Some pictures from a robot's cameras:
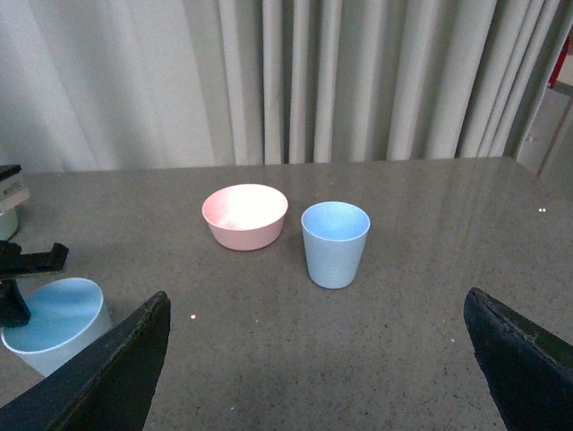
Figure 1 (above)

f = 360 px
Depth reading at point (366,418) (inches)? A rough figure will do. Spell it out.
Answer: Twelve inches
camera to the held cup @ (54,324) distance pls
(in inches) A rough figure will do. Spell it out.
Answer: Thirteen inches
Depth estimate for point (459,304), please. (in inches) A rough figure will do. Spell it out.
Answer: Sixteen inches
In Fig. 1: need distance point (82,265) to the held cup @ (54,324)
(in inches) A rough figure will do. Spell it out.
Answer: Six inches
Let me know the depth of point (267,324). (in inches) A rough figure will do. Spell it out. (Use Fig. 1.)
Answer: Fifteen inches
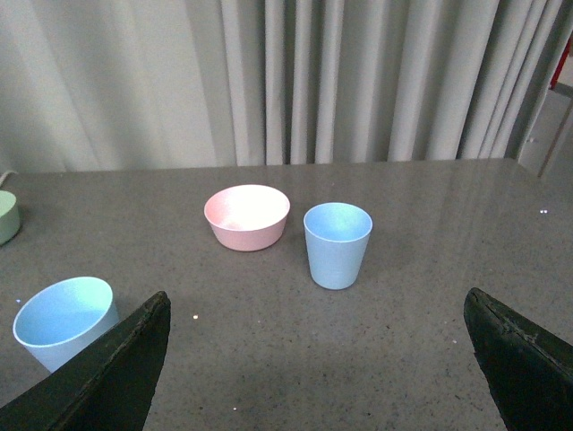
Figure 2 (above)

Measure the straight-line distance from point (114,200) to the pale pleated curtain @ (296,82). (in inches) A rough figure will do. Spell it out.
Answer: Fifteen inches
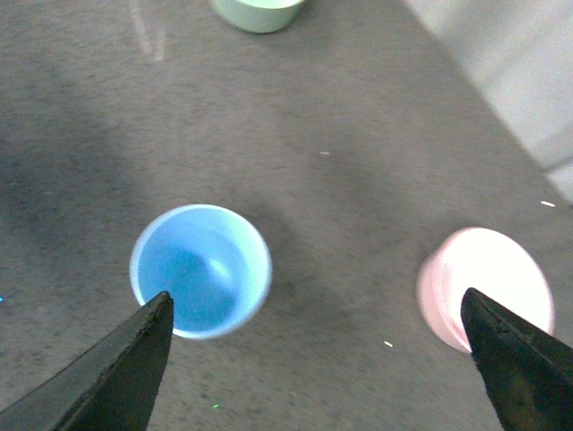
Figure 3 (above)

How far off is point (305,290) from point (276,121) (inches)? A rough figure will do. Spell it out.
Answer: Seven inches
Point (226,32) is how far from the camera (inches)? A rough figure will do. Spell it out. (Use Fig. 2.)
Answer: Twenty-three inches
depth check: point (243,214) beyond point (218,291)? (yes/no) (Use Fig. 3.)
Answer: Yes
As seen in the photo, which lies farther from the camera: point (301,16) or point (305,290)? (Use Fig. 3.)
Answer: Point (301,16)
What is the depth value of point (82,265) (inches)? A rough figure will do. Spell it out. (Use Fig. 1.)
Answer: Nineteen inches
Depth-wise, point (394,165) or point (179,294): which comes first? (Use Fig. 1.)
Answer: Point (179,294)
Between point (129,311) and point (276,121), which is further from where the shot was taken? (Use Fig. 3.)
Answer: Point (276,121)
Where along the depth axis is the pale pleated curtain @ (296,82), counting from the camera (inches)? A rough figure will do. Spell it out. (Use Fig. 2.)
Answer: Twenty-five inches
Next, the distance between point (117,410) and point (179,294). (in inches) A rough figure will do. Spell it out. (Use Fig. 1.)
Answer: Fourteen inches
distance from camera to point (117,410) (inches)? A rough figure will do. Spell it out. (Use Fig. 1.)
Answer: Three inches
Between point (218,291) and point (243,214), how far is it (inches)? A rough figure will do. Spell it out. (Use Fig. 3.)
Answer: Three inches
